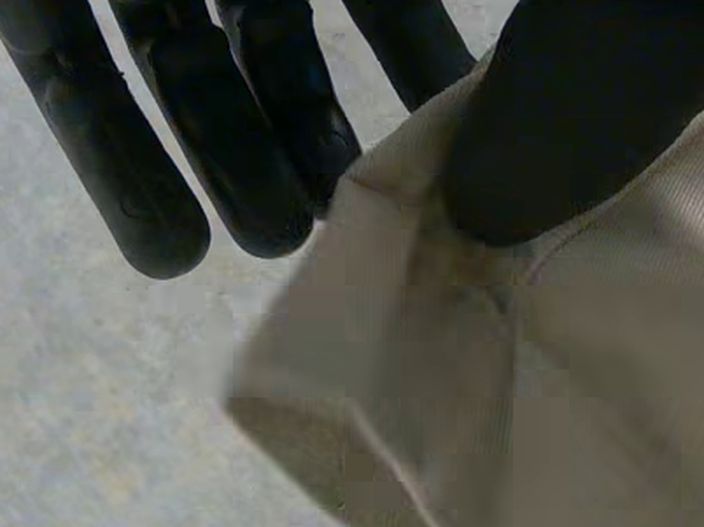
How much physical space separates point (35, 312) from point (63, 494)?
0.449 ft

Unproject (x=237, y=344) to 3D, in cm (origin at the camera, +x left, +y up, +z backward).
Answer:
(9.0, -6.3, -53.8)

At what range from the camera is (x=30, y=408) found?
0.503m

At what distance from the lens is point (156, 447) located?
1.709ft

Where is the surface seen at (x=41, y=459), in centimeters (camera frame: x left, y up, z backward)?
(22.9, -14.5, -50.3)

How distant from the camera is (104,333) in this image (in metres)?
0.517

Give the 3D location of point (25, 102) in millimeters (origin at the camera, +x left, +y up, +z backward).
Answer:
(246, 122, -514)

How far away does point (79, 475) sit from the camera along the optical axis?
1.668 ft

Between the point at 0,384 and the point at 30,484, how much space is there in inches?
3.02

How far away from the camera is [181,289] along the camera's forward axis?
1.742ft

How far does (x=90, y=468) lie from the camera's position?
0.510m

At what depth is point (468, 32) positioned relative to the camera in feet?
1.945

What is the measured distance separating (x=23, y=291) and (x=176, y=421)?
14.9 centimetres

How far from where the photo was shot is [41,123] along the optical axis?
51.6 centimetres

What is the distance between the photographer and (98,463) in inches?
20.15

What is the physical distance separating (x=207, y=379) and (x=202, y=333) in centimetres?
3.5
